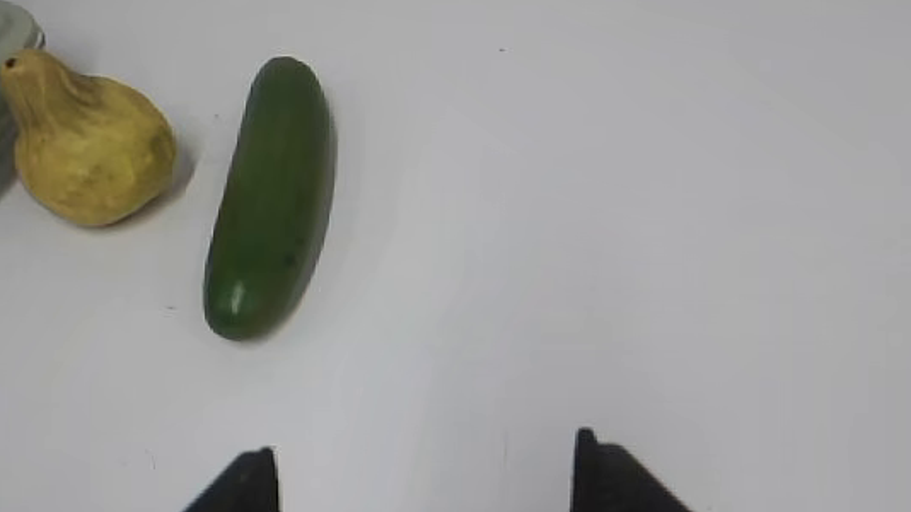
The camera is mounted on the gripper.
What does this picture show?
A dark green cucumber and a yellow gourd lie on a white surface, with part of a pale object at the left edge and two dark gripper tips at the bottom.
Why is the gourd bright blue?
It isn't blue; it's yellow.
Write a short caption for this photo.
A cucumber and a gourd rest on a white surface in front of a gripper.
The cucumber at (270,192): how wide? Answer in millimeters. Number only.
53
